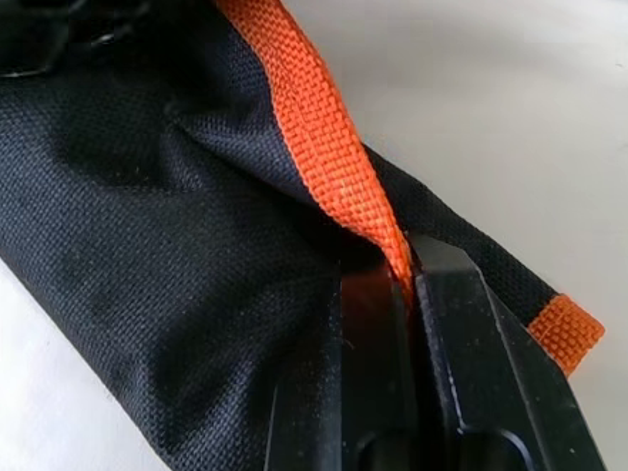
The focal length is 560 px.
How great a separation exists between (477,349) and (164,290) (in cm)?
4.7

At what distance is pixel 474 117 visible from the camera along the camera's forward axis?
115mm

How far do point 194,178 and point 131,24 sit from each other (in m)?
0.03

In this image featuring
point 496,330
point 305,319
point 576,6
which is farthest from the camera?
point 576,6

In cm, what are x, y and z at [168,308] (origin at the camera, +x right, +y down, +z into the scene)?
(-2.1, 1.1, 8.5)

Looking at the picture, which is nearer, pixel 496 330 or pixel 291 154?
pixel 496 330

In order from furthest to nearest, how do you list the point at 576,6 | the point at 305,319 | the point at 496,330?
the point at 576,6 → the point at 305,319 → the point at 496,330

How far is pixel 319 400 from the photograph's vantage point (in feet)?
0.20

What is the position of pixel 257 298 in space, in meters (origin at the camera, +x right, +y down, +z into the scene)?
(-0.009, 0.010, 0.089)

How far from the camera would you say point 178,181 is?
0.10 meters

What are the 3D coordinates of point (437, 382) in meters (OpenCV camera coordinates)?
(0.014, 0.016, 0.062)

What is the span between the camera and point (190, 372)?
8.2 centimetres

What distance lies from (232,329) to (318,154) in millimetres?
29

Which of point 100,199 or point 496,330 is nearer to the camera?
point 496,330

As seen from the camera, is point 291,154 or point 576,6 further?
point 576,6

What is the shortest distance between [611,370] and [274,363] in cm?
5.6

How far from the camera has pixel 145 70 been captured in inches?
4.23

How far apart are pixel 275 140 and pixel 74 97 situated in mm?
39

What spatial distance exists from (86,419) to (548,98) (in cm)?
10.9

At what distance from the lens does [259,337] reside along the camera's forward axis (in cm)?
8.6

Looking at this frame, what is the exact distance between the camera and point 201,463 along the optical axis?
0.08 meters

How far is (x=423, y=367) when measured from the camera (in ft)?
0.22

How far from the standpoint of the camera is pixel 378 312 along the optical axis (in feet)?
0.23
